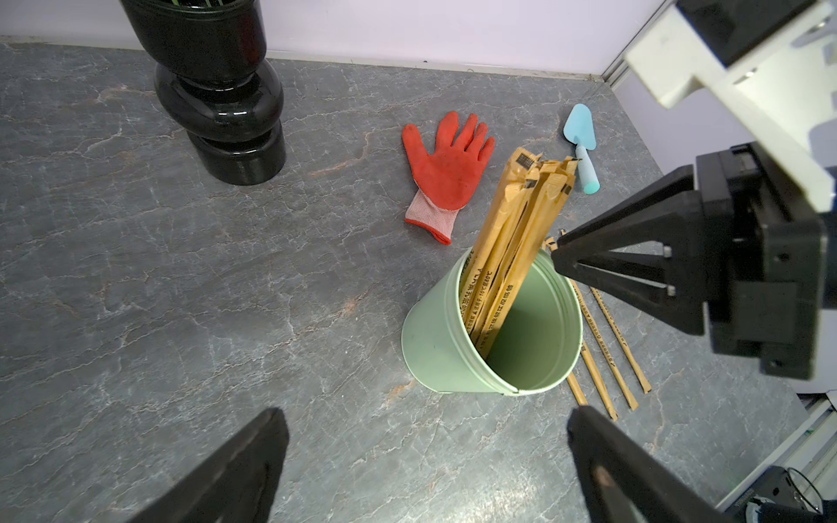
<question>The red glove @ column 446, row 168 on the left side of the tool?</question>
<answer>No</answer>
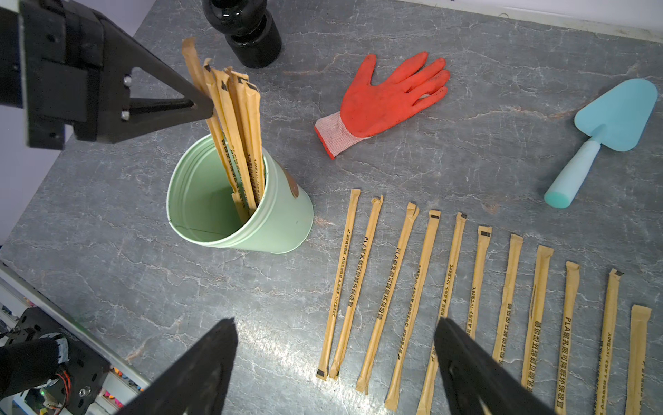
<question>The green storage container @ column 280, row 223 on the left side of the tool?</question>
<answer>Yes</answer>
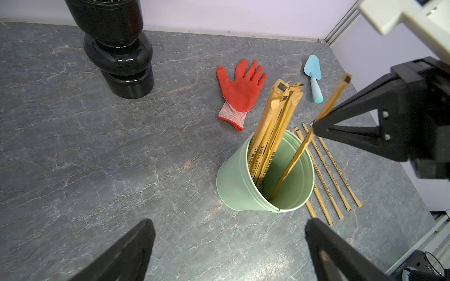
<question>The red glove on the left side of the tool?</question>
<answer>No</answer>
